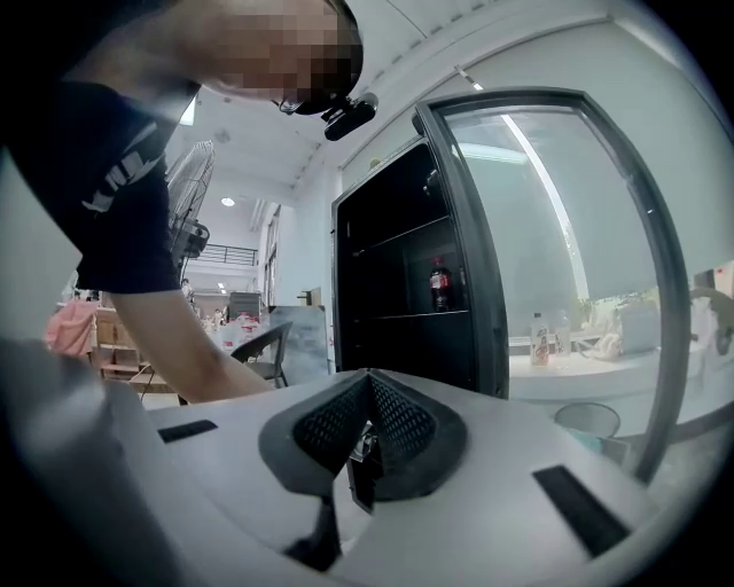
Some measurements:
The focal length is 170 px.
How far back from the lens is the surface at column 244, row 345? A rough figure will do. 0.72 m or so.
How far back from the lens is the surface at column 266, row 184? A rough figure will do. 2.59 m or so.
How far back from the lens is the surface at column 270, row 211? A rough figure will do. 4.27 m or so.
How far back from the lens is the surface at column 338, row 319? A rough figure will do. 0.46 m or so.
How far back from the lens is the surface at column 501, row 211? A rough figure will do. 0.78 m or so.
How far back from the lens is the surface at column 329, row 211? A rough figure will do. 1.97 m or so.
